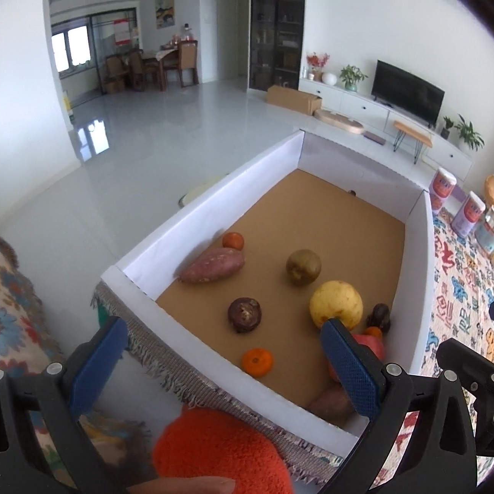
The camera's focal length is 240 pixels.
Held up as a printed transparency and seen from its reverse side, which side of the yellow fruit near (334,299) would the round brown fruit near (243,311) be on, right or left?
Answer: Right.
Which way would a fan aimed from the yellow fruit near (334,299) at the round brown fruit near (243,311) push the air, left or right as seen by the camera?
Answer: Left.
